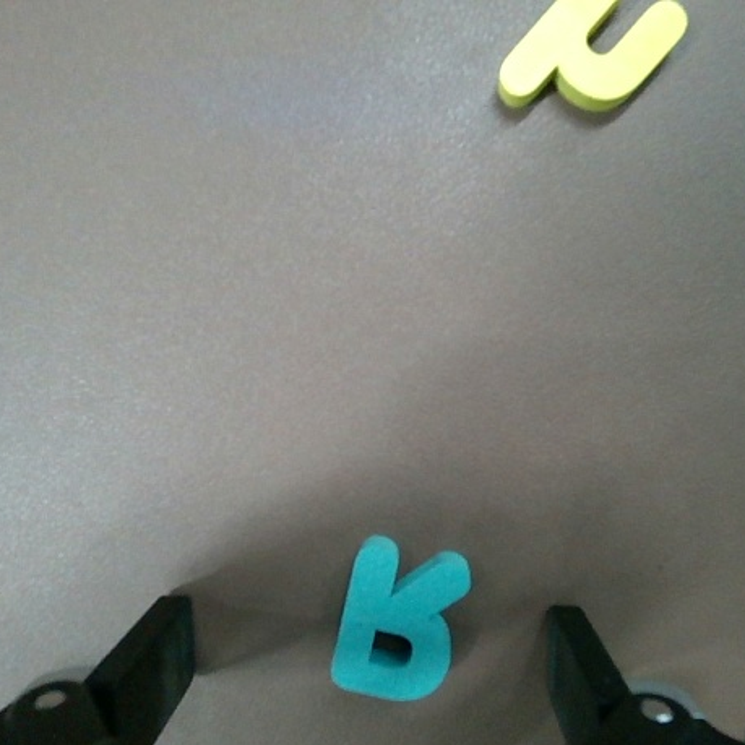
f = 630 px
### Give the distance from the end effector fingertips to the small teal toy letter at pixel (x=391, y=656). Round it. Answer in a sentence.
It's 3 centimetres.

